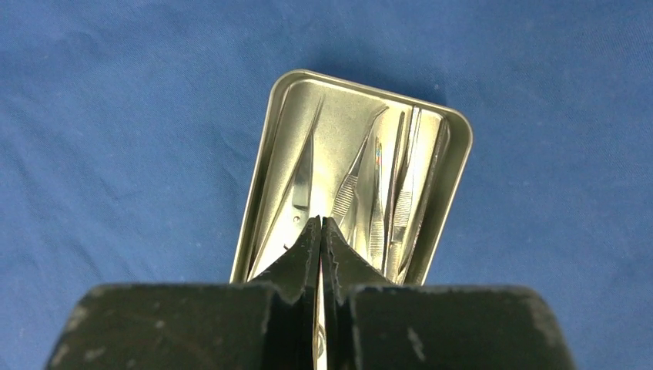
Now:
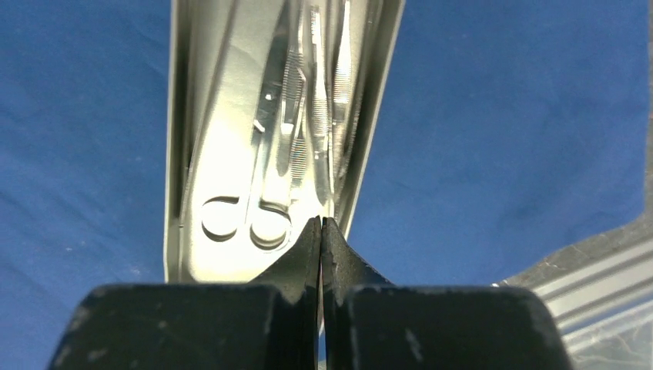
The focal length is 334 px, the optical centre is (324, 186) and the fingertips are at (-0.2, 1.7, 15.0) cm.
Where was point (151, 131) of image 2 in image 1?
[215, 223]
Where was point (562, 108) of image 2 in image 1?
[637, 268]
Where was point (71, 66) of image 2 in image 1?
[166, 163]
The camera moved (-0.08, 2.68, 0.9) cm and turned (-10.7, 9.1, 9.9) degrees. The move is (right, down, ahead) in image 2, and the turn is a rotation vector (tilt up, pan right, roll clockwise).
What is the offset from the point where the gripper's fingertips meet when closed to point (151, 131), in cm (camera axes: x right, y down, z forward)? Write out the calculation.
Match in image 1: (215, 223)
Lens distortion: small
With the camera's turn undone = (215, 223) rotated by (10.7, -9.1, -9.9) degrees = (157, 185)
Parallax in y = 185 - 131 = 54 px
Pixels from centre = 185 - 186 = -1 px
Depth = (focal length × move down - pixels from centre × move ahead) / parallax = (334 × 2.68 - (-1) × 0.9) / 54 = (895.12 - (-0.9)) / 54 = 896.02 / 54 = 16.6 cm
Right of the camera = (x - centre x) × depth / focal length = (151 - 324) × 16.6 / 334 = -8.6 cm
Down from the camera = (y - centre y) × depth / focal length = (131 - 186) × 16.6 / 334 = -2.7 cm
Offset = (right, down, depth) - fingertips = (-8.6, -2.7, 16.6) - (-0.2, 1.7, 15.0) = (-8.4, -4.4, 1.6) cm
Between the fingers? no
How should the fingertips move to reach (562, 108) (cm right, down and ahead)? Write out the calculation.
Match in image 1: (637, 268)
Lens distortion: small
With the camera's turn undone = (637, 268) rotated by (10.7, -9.1, -9.9) degrees = (550, 155)
Parallax in y = 155 - 108 = 47 px
Pixels from centre = 155 - 186 = -31 px
Depth = (focal length × move down - pixels from centre × move ahead) / parallax = (334 × 2.68 - (-31) × 0.9) / 47 = (895.12 - (-27.9)) / 47 = 923.02 / 47 = 19.6 cm
Right of the camera = (x - centre x) × depth / focal length = (562 - 324) × 19.6 / 334 = 14.0 cm
Down from the camera = (y - centre y) × depth / focal length = (108 - 186) × 19.6 / 334 = -4.6 cm
Offset = (right, down, depth) - fingertips = (14.0, -4.6, 19.6) - (-0.2, 1.7, 15.0) = (14.2, -6.3, 4.6) cm
Between the fingers? no
